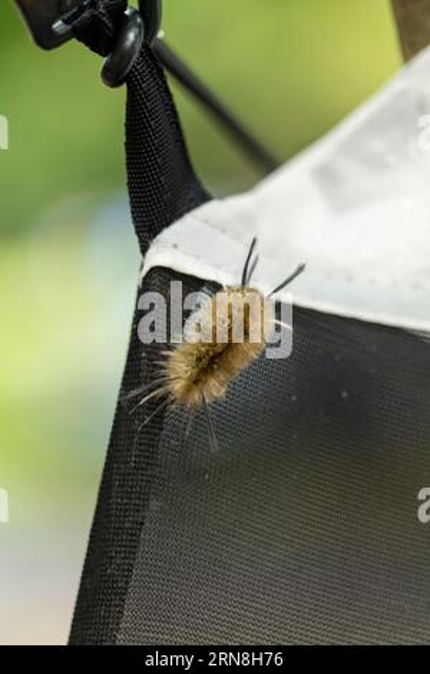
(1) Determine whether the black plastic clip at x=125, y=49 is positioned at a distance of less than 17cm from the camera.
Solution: No.
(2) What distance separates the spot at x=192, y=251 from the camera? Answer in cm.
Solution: 31.2cm.
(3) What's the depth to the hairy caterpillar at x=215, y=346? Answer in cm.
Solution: 30.3cm.
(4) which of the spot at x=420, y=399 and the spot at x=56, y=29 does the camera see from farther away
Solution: The spot at x=420, y=399.
